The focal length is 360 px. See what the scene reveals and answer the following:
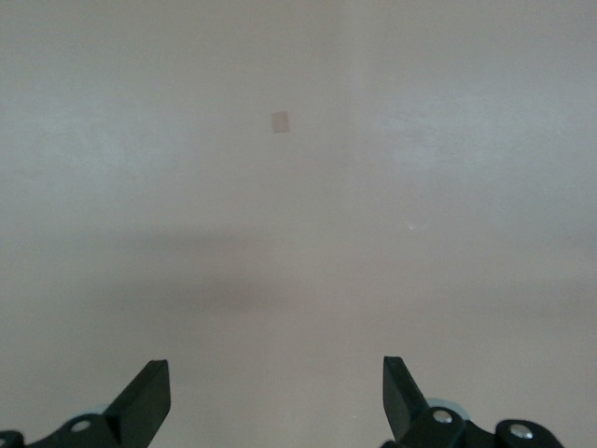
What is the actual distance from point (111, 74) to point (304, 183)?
320 mm

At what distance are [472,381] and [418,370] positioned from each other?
0.087 m

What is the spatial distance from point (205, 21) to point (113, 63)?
0.482ft

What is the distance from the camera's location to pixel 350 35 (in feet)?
1.632

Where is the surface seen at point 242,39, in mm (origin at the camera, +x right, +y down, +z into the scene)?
(-83, -264, 504)

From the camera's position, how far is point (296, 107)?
0.515 metres

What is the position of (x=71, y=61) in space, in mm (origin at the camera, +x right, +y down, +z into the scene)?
(-332, -241, 517)

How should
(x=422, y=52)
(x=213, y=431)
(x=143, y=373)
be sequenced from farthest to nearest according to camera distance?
(x=213, y=431)
(x=422, y=52)
(x=143, y=373)

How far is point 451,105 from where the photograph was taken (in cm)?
50.5

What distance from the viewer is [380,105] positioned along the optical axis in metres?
0.510

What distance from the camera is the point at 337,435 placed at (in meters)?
0.586

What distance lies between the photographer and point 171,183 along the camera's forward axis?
1.764 feet

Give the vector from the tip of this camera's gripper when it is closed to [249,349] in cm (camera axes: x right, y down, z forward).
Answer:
(-7.2, 13.0, 40.7)

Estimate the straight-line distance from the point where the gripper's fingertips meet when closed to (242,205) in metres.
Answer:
0.394

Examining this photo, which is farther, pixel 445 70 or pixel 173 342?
pixel 173 342

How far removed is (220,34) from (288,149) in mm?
186

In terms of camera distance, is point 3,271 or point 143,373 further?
point 3,271

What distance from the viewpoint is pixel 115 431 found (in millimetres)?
110

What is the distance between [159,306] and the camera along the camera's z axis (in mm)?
566

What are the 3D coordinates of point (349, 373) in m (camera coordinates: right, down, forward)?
(0.076, 0.230, 0.570)

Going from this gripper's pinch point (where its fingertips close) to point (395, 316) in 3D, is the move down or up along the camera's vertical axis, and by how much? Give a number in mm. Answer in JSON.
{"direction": "down", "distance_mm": 74}

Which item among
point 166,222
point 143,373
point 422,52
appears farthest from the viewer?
point 166,222

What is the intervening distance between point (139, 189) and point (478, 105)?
507mm

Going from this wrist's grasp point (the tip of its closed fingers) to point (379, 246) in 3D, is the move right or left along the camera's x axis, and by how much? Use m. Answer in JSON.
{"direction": "right", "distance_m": 0.126}

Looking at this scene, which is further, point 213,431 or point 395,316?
point 213,431

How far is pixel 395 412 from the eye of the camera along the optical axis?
131 millimetres

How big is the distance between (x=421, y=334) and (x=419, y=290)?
0.231ft
